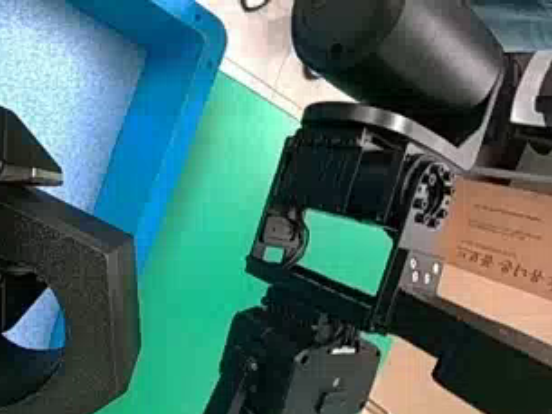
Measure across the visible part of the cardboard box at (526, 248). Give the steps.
Real size ≈ 47.8 cm
Endpoints: (519, 287), (537, 193)
Apparent size = √((537 − 519)² + (287 − 193)²) = 96 px
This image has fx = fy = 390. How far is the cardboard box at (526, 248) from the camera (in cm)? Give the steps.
Depth = focal length × real size ÷ apparent size = 390 × 47.8 ÷ 96 = 194.2 cm
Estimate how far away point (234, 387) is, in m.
0.20
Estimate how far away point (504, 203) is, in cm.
200.6
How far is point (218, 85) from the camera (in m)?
0.45
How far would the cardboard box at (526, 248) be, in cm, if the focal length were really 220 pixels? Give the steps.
Depth = focal length × real size ÷ apparent size = 220 × 47.8 ÷ 96 = 109.5 cm
